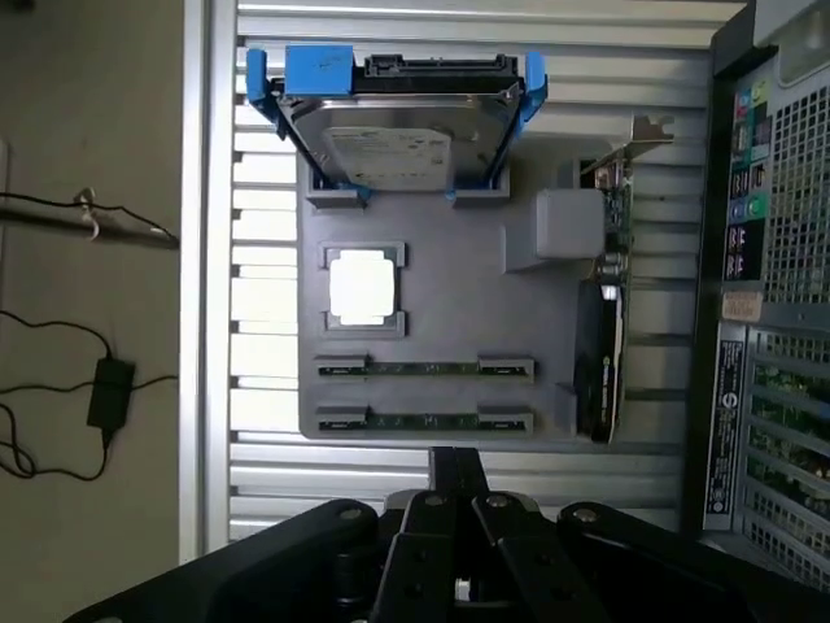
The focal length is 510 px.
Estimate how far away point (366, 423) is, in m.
0.341
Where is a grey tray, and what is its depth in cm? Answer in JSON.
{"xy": [442, 297], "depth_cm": 35.1}
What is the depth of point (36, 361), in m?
1.219
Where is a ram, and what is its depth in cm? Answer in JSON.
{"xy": [424, 419], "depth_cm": 35.4}
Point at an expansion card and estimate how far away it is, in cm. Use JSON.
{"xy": [598, 351], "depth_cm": 28.3}
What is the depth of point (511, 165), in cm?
34.7
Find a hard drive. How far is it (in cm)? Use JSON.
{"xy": [389, 136], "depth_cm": 23.8}
